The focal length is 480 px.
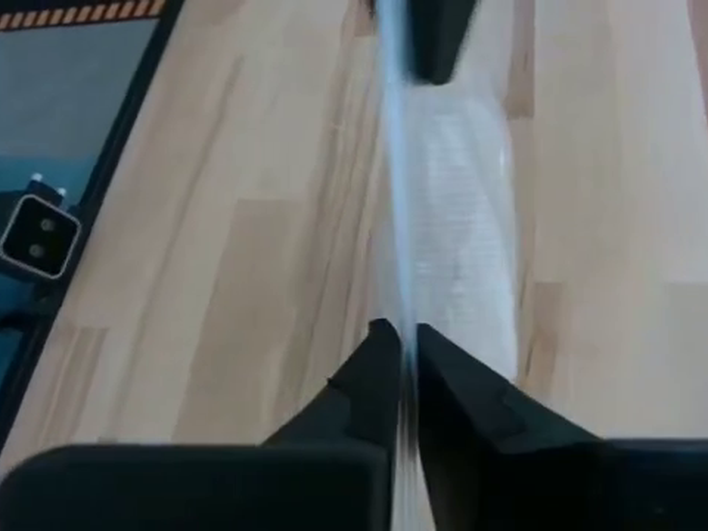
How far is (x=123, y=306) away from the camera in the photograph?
0.30 m

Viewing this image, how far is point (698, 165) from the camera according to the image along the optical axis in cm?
24.9

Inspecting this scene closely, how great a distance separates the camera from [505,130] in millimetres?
288

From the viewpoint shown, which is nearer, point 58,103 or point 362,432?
point 362,432

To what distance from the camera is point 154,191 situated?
13.35 inches

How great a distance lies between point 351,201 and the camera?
29.5 centimetres

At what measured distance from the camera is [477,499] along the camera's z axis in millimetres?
63

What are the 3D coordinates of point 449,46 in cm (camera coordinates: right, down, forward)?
(1.9, -4.5, 9.6)

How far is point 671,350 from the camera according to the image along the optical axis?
0.712ft

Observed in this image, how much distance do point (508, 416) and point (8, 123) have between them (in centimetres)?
211.1

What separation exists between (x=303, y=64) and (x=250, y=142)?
7.5 cm

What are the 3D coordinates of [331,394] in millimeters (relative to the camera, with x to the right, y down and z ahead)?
(-3, 19, 72)

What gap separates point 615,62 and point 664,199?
100 mm

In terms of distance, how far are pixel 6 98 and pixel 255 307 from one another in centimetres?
201.5

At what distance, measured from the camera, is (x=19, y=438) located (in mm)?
285

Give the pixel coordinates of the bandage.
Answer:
(469,221)

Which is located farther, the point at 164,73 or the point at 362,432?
the point at 164,73
